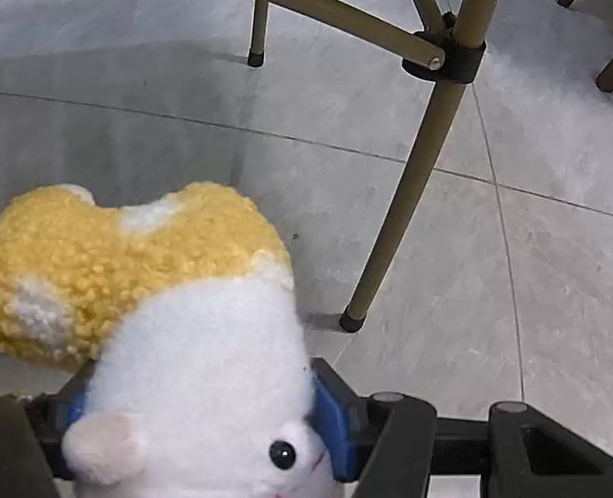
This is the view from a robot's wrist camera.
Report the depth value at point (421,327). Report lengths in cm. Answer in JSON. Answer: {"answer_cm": 58}
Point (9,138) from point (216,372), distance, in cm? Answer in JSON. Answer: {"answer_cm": 64}
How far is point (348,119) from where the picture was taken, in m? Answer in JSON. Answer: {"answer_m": 0.75}
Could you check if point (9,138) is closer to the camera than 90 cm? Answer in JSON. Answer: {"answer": true}
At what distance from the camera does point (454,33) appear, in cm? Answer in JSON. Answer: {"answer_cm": 31}
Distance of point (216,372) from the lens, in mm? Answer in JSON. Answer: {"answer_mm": 111}
